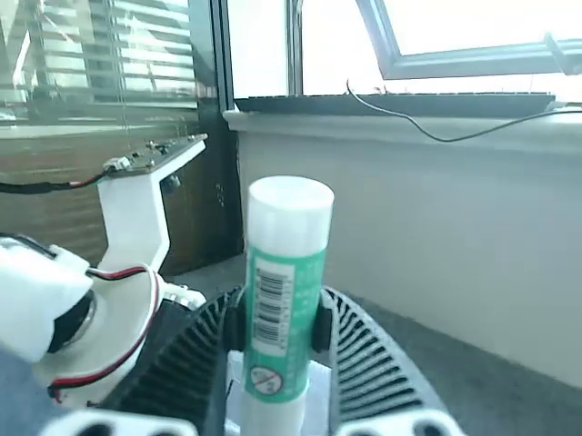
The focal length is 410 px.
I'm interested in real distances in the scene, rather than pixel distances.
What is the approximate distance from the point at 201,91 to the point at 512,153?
545 mm

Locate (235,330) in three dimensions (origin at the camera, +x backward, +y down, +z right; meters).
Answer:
(-0.111, 0.030, -0.018)

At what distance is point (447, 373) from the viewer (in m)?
0.454

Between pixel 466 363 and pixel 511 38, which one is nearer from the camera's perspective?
pixel 466 363

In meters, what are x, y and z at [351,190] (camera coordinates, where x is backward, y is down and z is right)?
(-0.603, -0.042, 0.073)

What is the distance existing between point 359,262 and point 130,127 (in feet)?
1.465

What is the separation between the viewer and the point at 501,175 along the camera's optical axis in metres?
0.443

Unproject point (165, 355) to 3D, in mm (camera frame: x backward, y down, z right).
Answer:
(-92, 31, -30)

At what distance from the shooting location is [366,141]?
0.560 metres

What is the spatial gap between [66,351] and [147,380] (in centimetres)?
9.0

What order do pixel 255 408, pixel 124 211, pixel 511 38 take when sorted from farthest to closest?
pixel 511 38 > pixel 124 211 > pixel 255 408

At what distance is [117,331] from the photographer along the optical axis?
0.152 metres

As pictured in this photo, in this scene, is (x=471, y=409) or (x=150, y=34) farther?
(x=150, y=34)

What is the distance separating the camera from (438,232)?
51.6cm

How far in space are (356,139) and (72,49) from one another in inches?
17.97

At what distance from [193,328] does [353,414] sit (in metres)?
0.044

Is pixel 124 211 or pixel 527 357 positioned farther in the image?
pixel 527 357

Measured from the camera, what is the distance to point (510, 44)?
33.48 inches

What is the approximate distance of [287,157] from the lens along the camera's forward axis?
68.9cm

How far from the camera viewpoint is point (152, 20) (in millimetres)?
696

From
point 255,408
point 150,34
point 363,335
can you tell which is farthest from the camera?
point 150,34

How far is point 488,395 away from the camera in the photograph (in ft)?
1.381

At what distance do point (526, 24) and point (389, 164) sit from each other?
0.525 meters
